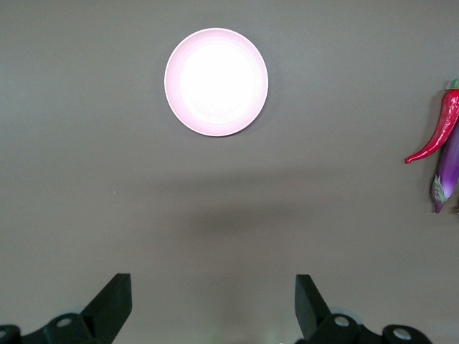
Which direction, right or left, gets the pink plate seen at [216, 77] over to the red chili pepper?
A. right B. left
A
what move in the camera's directions, left/right, up/down and forward/back, gets the pink plate seen at [216, 77] to where the purple eggplant seen at [445, 180] is?
A. 452 millimetres right, 201 millimetres up and 7 millimetres forward B. 452 millimetres left, 201 millimetres up and 7 millimetres forward C. 452 millimetres right, 201 millimetres down and 7 millimetres forward D. 452 millimetres left, 201 millimetres down and 7 millimetres forward
C
On the screen, to get to the red chili pepper, which vertical direction does the pink plate seen at [216, 77] need to take?
A. down B. up
A
In terms of width, is the pink plate seen at [216, 77] smaller than 110 millimetres?
A. Yes B. No
B
